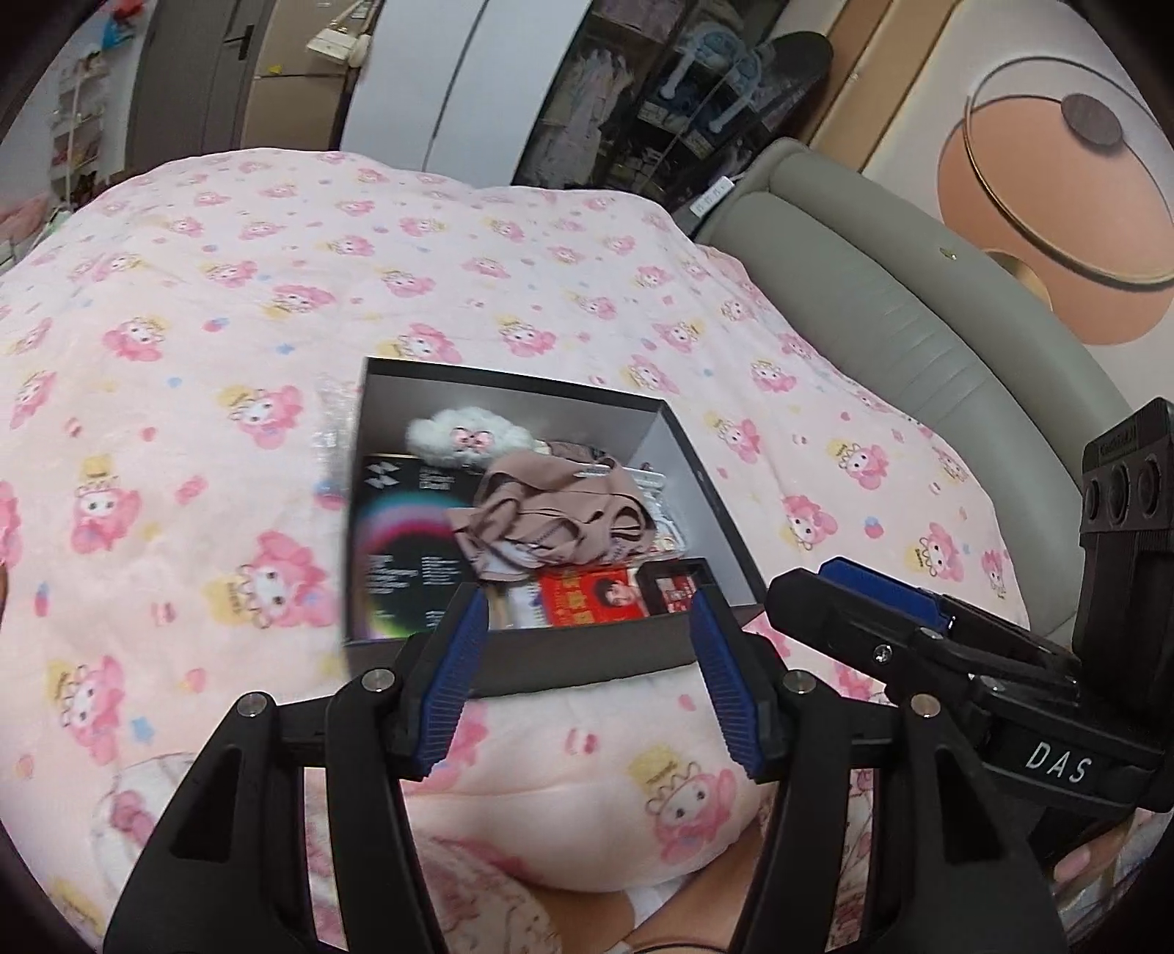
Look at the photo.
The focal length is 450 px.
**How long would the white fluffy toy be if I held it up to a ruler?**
around 113mm

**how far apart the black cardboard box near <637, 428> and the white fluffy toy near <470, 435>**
Looks like 187mm.

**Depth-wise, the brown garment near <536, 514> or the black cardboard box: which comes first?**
The brown garment is in front.

